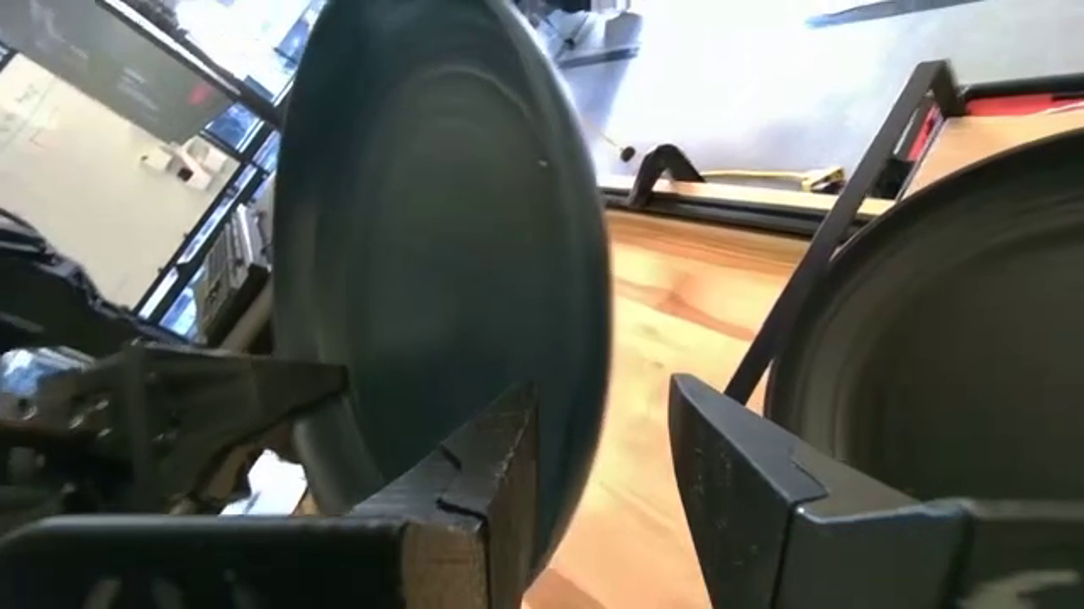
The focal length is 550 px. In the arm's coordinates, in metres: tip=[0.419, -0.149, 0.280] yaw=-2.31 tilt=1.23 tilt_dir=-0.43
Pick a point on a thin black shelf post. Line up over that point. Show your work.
Thin black shelf post: at (847, 222)
Spot straight below the gripper: below the picture
Gap right in the picture ~ 0.052 m
Gap up in the picture ~ 0.112 m
Picture right, in the arm's axes = (cos(yaw), sin(yaw)) = (cos(-2.31), sin(-2.31)) = (-0.674, -0.739)
Picture up, in the arm's axes = (-sin(yaw), cos(yaw)) = (0.739, -0.674)
Move = gap right * picture right + gap up * picture up = 0.052 * (-0.674, -0.739) + 0.112 * (0.739, -0.674) = (0.048, -0.114) m
Goal = tip + move = (0.419, -0.149) + (0.048, -0.114) = (0.467, -0.263) m
Distance to move = sqrt(0.048**2 + (-0.114)**2) = 0.124 m
Lined up before moving (within 0.02 m)? 0.124 >= 0.02, so no
